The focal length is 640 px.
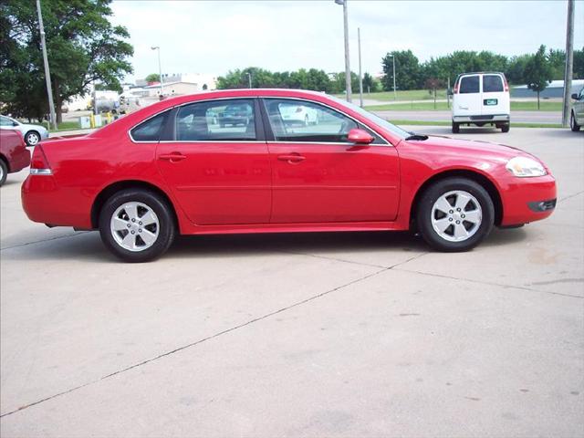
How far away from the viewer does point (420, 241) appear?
21.3ft

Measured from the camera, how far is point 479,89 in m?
20.4

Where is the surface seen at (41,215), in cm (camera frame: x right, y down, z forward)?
(-243, -3, 625)

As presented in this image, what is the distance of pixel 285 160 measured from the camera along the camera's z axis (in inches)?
233

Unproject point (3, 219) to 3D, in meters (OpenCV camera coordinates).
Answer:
(-4.09, 0.01, 9.10)

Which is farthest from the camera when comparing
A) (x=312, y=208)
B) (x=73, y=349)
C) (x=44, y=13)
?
(x=44, y=13)

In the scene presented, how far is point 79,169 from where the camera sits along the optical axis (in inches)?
240

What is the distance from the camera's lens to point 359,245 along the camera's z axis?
6.47 metres

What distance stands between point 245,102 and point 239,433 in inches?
146

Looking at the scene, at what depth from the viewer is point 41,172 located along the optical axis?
620cm

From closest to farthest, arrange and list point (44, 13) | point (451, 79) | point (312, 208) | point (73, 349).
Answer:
1. point (73, 349)
2. point (312, 208)
3. point (44, 13)
4. point (451, 79)

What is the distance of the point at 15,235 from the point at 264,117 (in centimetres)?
383

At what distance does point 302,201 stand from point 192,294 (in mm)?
1428

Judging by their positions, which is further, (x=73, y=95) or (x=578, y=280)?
(x=73, y=95)

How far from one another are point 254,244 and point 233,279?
4.27 ft

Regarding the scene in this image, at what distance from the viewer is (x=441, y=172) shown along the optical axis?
5.95 metres

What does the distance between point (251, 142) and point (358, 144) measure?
0.99 meters

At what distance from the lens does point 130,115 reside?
6.20 m

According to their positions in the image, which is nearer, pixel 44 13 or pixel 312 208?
pixel 312 208

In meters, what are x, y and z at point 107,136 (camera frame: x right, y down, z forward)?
(-1.77, -0.79, 6.15)

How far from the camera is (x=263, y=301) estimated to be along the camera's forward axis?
4.89 m

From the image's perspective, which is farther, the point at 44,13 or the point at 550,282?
the point at 44,13

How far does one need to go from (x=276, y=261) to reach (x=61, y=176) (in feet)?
7.22
